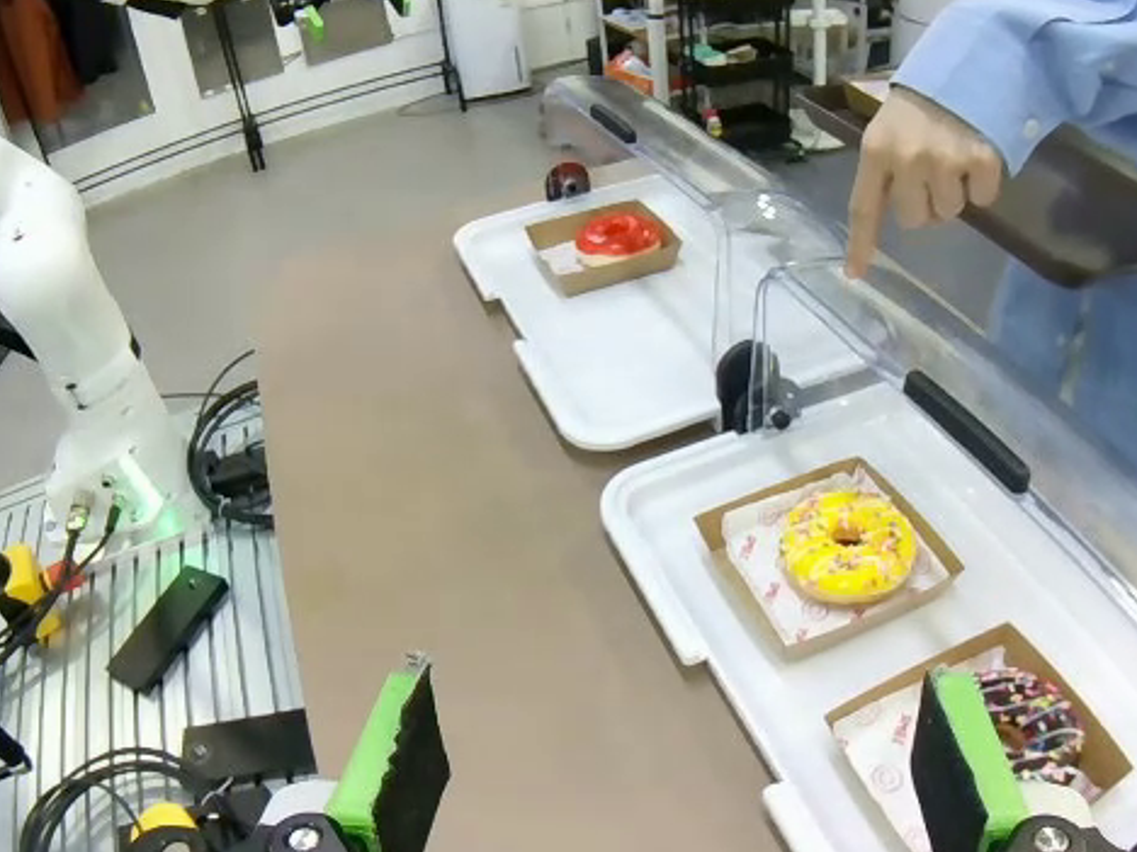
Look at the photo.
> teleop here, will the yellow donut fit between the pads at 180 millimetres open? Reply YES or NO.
YES
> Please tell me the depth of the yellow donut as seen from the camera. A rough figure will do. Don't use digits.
six hundred four millimetres
